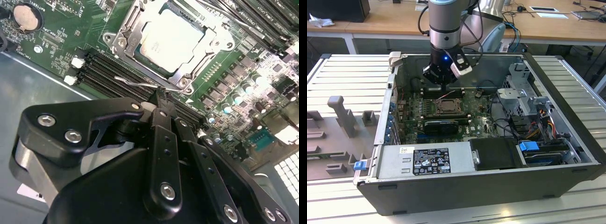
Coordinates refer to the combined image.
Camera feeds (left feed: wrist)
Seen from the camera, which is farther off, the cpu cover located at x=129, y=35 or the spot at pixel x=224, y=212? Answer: I'd go with the cpu cover located at x=129, y=35.
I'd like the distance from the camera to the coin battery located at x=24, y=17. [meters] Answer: It's about 0.155 m away.
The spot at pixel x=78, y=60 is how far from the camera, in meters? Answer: About 0.163 m from the camera.
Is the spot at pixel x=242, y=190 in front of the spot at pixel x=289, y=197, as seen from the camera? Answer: Yes
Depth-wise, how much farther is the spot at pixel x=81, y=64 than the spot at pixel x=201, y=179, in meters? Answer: Something like 0.087 m.
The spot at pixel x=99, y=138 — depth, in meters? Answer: Its depth is about 0.095 m.
